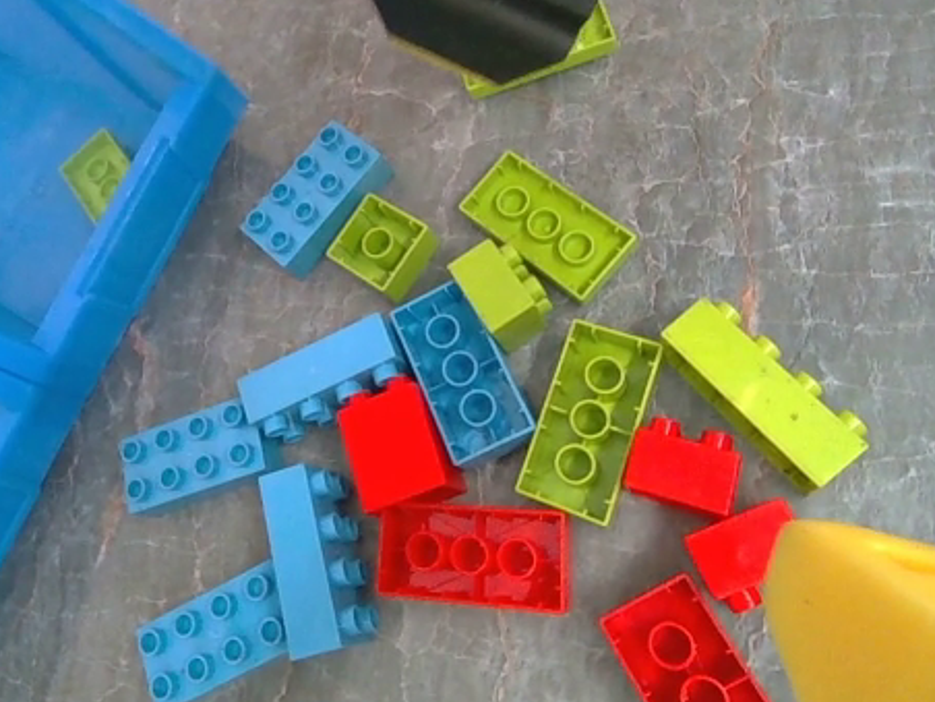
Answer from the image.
To land the fingertips on the upturned red brick at (x=472, y=556), translate the gripper 0.038 m to the right, 0.141 m down and 0.136 m forward.
The approach-axis offset between the TCP and the lime brick at (x=98, y=170) is 0.317 m.
The lateral correction needed for the lime brick at (x=98, y=170) is to the left.
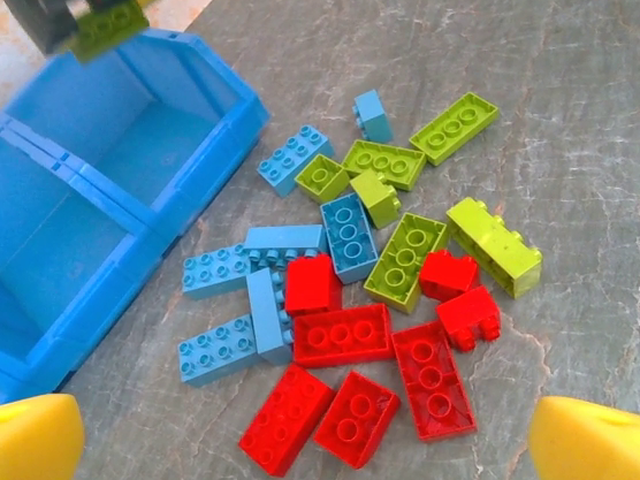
To land the fingertips on the lime brick at (x=109, y=23), translate the gripper 0.132 m to the left, 0.077 m up and 0.266 m forward.
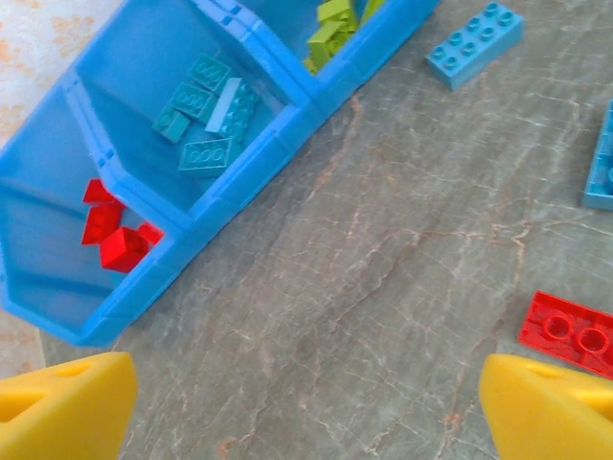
To land the fingertips on the light blue studded brick, translate the gripper 0.129 m to the right, 0.077 m up and 0.255 m forward.
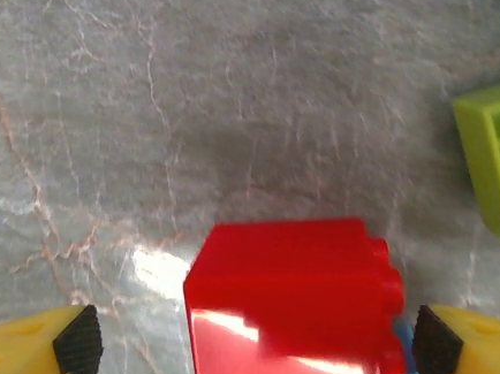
To land the fingertips on the red lego at (x=285, y=304), translate the gripper 0.006 m to the right, 0.008 m up and 0.003 m back.
